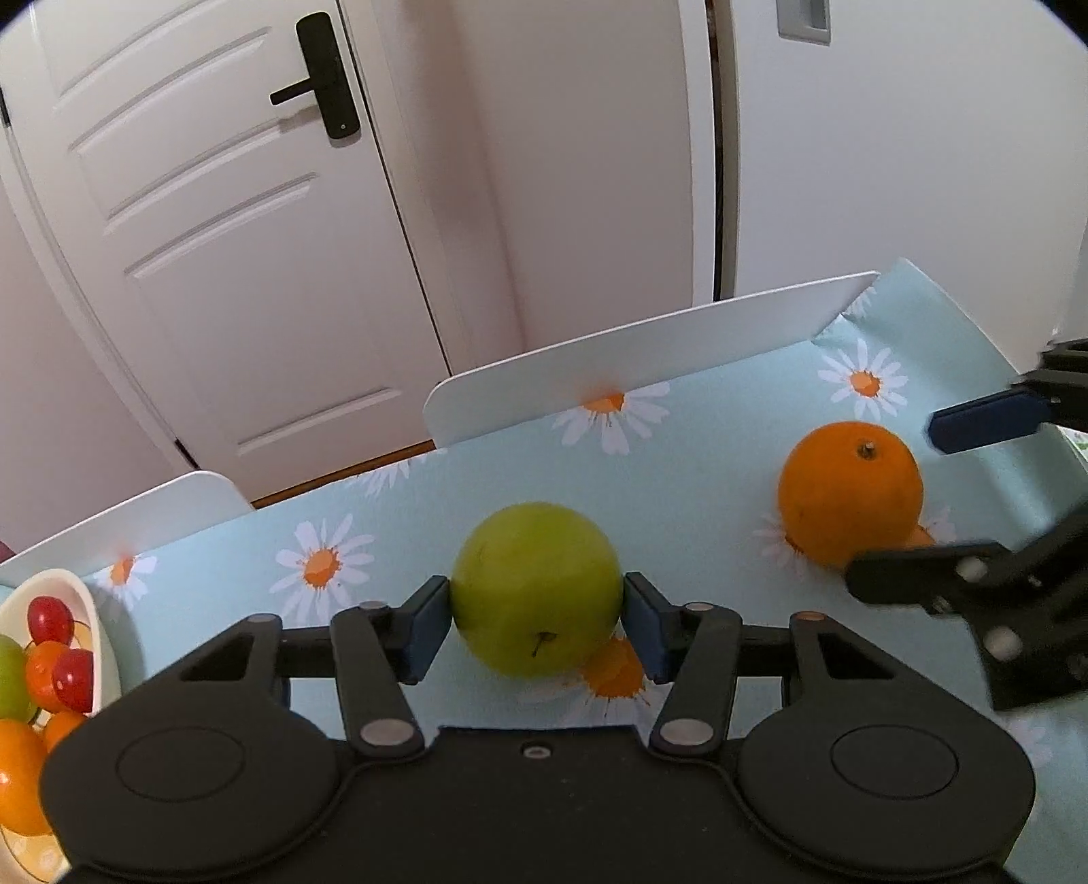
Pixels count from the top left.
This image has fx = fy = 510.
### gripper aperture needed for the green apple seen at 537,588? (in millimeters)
48 millimeters

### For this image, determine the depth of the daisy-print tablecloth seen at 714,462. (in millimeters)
213 millimeters

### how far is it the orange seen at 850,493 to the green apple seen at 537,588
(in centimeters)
10.9 centimeters

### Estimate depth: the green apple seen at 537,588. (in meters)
0.129 meters

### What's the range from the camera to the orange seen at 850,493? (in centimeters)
14.7 centimeters

